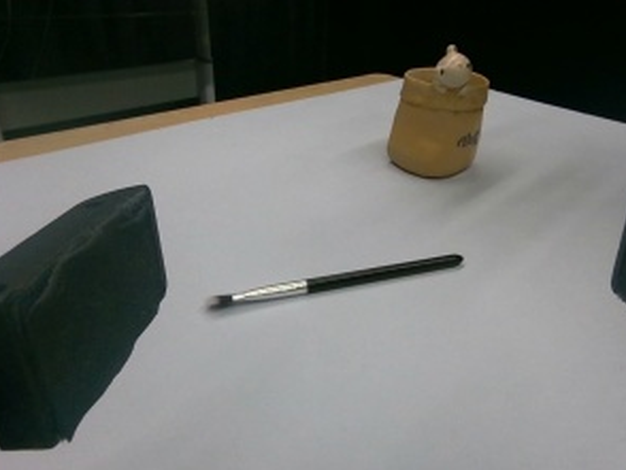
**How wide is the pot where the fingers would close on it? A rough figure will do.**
3 inches.

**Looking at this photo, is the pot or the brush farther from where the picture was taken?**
The pot.

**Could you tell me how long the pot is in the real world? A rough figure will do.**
4 inches.

